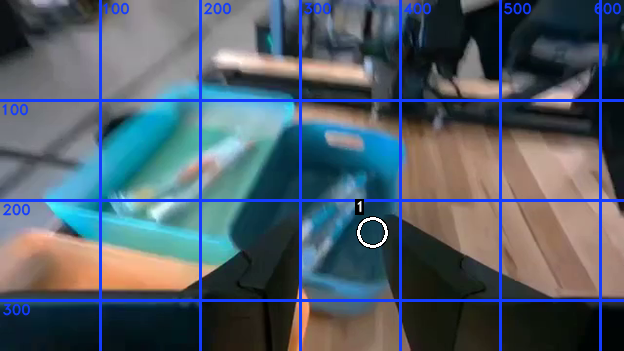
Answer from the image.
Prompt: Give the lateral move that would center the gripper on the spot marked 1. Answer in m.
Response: right 0.055 m

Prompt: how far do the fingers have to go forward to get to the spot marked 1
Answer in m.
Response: 0.213 m

